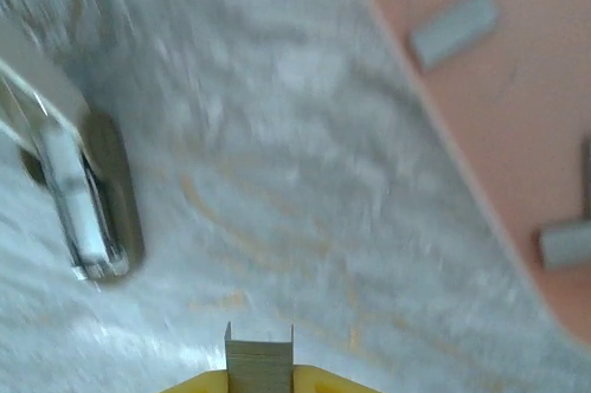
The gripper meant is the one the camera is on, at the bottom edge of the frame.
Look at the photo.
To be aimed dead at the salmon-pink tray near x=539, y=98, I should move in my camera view up.
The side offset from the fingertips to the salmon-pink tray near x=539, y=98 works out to 9.0 cm to the right.
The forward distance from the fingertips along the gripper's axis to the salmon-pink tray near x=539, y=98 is 7.9 cm.
